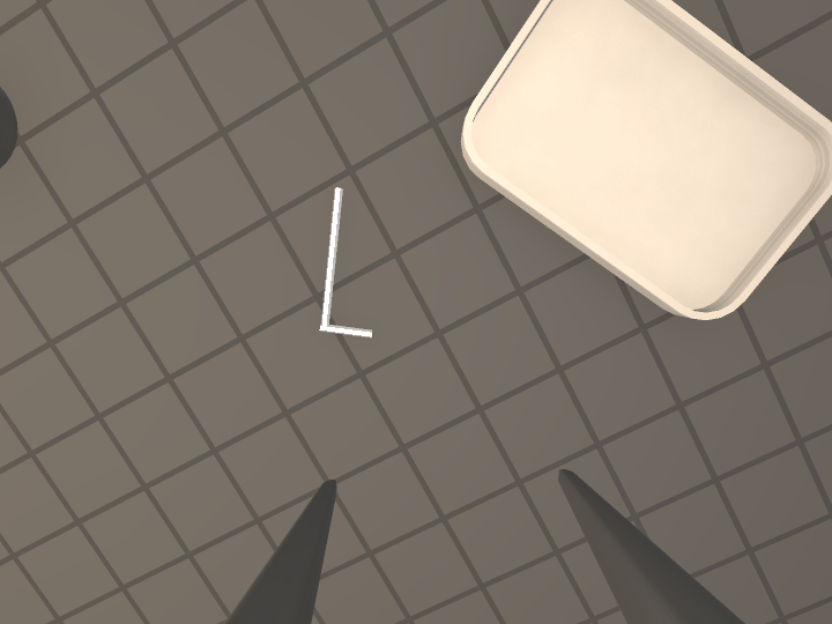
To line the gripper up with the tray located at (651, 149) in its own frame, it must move 4.0 inches up.
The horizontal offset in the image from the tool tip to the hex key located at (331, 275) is 2.0 inches to the left.
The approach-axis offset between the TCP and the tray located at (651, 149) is 4.7 inches.
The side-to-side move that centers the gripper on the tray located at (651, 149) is 4.5 inches to the right.
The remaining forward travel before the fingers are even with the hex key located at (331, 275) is 4.7 inches.
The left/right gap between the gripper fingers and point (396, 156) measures 0.6 inches to the left.
